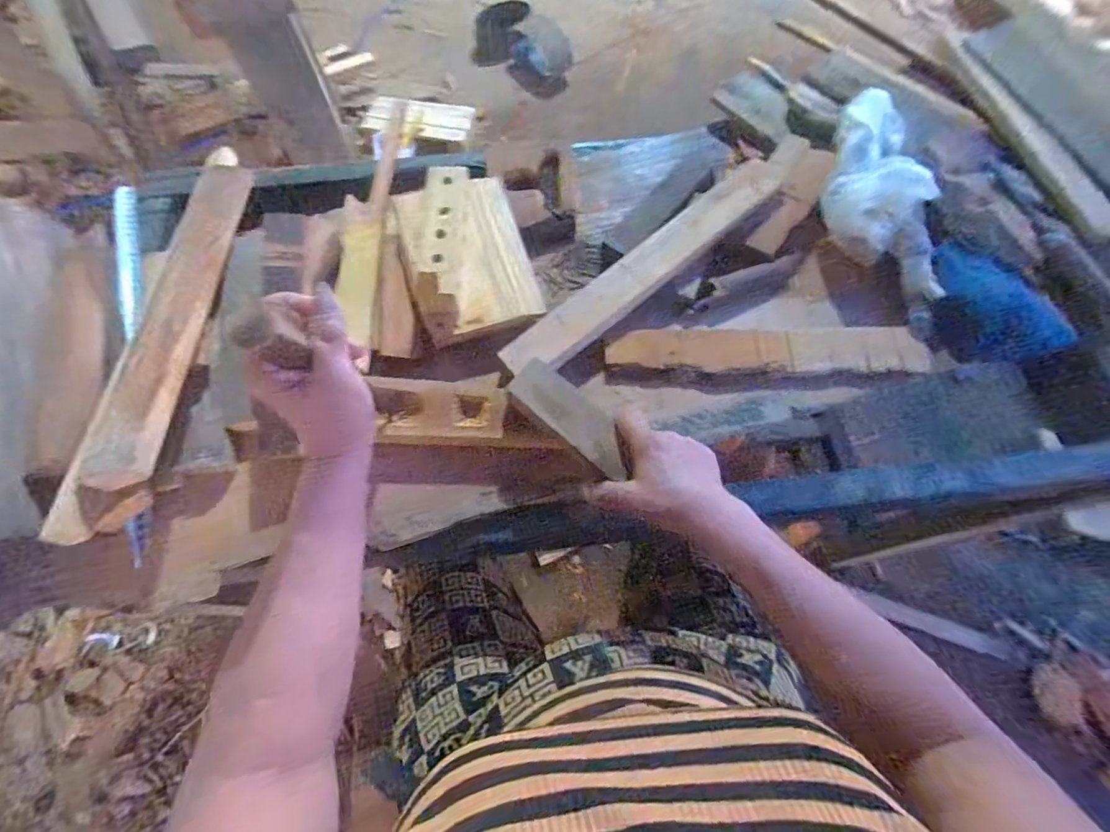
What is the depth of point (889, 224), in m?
0.511
